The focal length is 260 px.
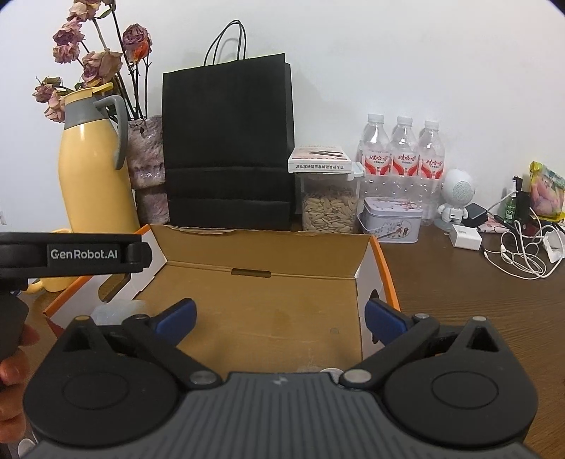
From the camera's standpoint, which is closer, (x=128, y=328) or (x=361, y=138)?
(x=128, y=328)

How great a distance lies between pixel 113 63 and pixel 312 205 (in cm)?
46.9

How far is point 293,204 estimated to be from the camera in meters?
0.491

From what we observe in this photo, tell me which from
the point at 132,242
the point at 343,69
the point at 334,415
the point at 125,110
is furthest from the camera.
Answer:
the point at 343,69

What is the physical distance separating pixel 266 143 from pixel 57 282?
43.5 centimetres

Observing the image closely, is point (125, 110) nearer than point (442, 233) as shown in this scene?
Yes

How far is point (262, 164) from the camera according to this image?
0.452 metres

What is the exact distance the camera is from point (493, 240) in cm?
44.2

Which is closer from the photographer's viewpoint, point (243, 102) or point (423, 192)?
point (243, 102)

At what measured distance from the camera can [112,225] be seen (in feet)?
1.285

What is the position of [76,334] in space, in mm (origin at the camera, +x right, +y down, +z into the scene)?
(-70, 33, 65)

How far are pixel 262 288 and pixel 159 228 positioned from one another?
0.183 meters

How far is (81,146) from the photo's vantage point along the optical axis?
32.2cm

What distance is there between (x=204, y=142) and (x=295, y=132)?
0.633ft

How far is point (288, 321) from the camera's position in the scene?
29.1 centimetres

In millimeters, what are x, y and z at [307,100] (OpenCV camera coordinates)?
(54, -282, 496)

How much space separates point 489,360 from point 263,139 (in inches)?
17.41

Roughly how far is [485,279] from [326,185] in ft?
1.056

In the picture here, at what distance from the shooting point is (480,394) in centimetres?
3.9

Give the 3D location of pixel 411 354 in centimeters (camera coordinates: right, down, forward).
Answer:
(3.8, 3.5, 6.5)

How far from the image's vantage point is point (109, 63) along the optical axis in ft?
1.059

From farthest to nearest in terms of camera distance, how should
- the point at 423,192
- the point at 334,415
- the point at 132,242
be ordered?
1. the point at 423,192
2. the point at 132,242
3. the point at 334,415

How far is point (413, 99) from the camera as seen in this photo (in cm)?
45.5
